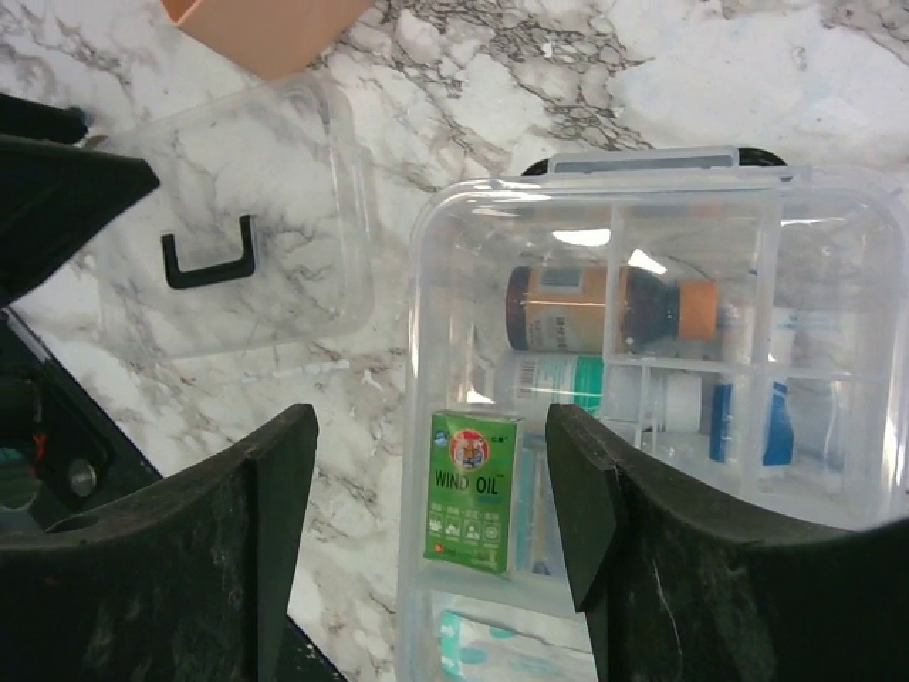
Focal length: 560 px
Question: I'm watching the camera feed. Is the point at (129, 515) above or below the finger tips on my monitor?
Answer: below

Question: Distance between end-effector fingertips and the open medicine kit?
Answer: approx. 6.3cm

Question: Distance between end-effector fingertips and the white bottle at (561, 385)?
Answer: approx. 14.0cm

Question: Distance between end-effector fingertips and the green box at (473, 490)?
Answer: approx. 6.8cm

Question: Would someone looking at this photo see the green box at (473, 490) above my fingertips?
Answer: no

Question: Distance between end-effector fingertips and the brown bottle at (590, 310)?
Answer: approx. 15.2cm

